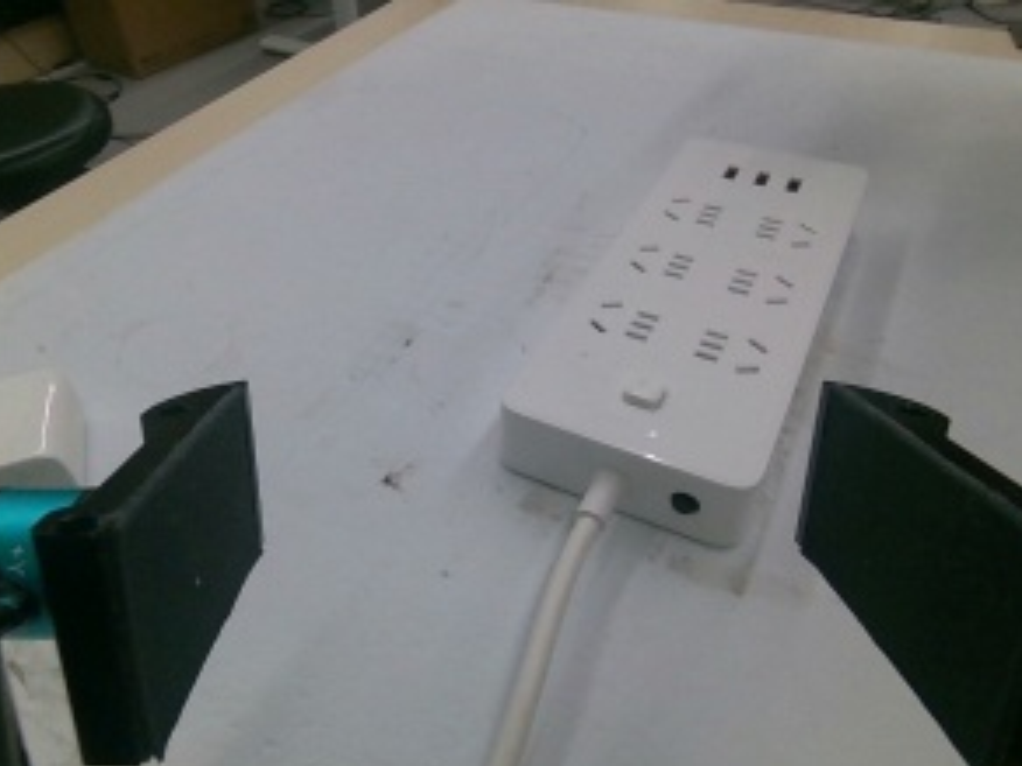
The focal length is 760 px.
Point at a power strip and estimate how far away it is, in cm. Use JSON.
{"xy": [649, 396], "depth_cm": 24.2}
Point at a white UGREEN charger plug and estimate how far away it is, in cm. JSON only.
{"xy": [5, 442], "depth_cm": 25.6}
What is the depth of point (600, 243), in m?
0.38
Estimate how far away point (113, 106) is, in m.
2.61
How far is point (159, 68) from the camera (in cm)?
290.9
